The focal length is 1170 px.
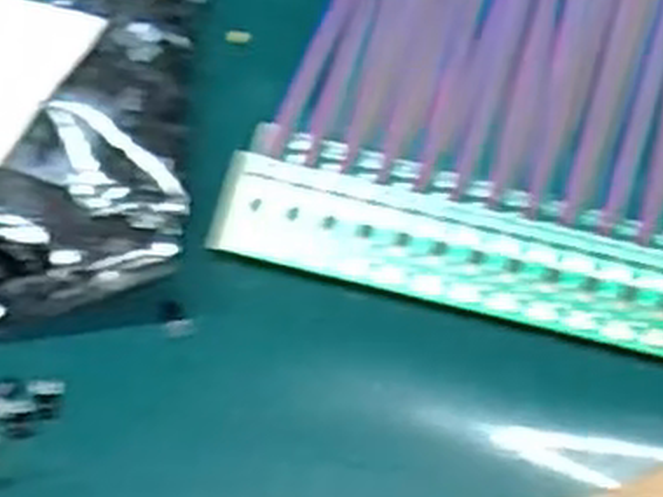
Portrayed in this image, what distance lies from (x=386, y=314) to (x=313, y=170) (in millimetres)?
53

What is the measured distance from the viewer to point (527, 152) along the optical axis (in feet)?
1.192

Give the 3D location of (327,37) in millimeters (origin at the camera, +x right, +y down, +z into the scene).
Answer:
(-1, -69, 392)

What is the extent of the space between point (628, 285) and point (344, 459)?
0.101 m

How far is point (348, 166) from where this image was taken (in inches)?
14.78

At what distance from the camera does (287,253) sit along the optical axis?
0.370 meters

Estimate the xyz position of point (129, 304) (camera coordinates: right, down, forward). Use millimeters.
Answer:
(-61, 17, 371)

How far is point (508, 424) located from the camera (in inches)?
13.41

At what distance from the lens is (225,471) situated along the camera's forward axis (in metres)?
0.345

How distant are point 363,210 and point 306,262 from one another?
0.024 meters

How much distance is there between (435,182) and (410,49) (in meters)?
0.047

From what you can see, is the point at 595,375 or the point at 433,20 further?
the point at 433,20

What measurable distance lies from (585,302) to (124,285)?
14.1 cm

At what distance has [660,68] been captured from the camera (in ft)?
1.181

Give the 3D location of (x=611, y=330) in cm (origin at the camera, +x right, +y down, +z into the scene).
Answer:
(8.4, 2.5, 34.7)

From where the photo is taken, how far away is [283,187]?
1.234 feet

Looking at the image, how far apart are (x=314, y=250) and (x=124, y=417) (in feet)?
0.249

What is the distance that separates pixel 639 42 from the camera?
363 millimetres

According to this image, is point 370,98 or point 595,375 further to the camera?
point 370,98

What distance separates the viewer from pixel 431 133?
14.71 inches
